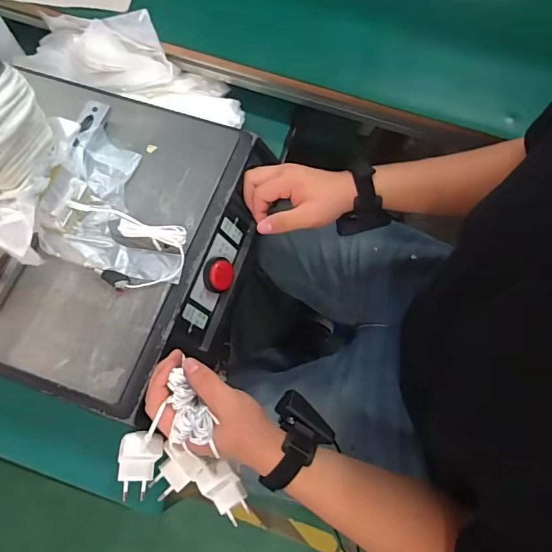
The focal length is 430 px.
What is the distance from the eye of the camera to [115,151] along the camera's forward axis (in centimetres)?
54.0

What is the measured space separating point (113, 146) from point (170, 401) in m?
0.334

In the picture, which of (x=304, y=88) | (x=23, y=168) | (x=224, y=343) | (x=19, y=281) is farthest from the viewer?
(x=224, y=343)

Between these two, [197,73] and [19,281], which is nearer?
[19,281]

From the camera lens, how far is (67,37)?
0.652 metres

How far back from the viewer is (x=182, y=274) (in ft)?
1.595

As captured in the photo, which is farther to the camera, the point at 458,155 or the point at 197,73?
the point at 197,73

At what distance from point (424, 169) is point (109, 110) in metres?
0.398

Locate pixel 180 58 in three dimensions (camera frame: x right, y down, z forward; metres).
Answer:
(-0.144, -0.327, 0.641)

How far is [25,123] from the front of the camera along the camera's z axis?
37.1 centimetres

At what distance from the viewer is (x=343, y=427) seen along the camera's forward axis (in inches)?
23.13

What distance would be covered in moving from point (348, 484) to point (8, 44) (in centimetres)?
74.6

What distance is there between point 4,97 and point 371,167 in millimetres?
376

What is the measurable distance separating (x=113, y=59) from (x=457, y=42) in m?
0.505

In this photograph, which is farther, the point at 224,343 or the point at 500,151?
the point at 224,343

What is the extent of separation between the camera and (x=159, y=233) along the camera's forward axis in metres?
0.473

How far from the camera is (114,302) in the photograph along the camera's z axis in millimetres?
468

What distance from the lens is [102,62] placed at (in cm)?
60.5

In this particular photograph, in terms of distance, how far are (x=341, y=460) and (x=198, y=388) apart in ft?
0.583

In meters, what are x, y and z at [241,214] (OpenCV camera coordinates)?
(-0.045, -0.080, 0.558)

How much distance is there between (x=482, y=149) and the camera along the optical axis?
51.6 centimetres

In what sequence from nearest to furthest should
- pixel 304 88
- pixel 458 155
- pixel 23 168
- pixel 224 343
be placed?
pixel 23 168
pixel 458 155
pixel 304 88
pixel 224 343

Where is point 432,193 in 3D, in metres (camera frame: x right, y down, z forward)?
(0.190, -0.101, 0.520)
